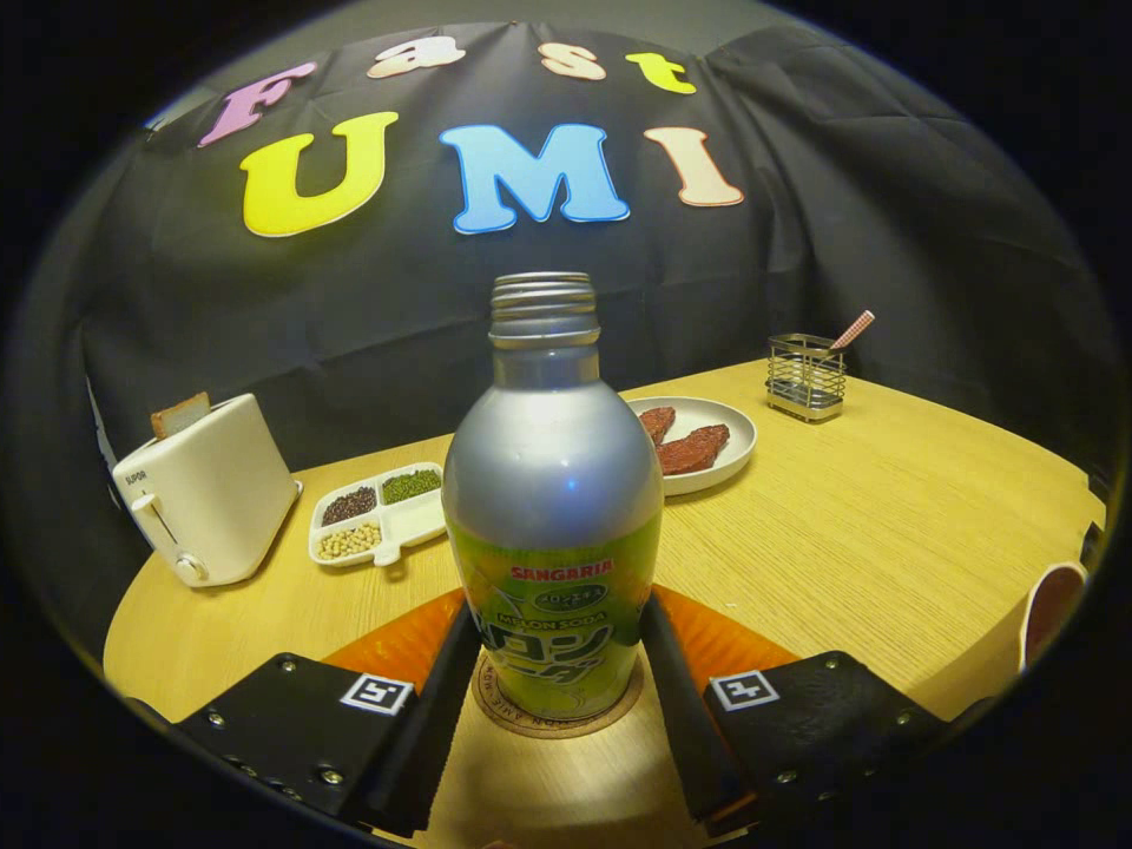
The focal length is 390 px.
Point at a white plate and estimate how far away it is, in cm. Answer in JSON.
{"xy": [699, 410], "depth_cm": 40.9}
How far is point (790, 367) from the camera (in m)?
0.470
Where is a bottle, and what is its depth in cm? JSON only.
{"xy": [553, 499], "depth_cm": 8.3}
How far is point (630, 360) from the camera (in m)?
0.640
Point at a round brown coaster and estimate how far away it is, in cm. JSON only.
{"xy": [500, 709], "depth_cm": 13.2}
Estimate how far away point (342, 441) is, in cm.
50.2
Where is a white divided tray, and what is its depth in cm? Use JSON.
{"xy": [412, 520], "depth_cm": 29.5}
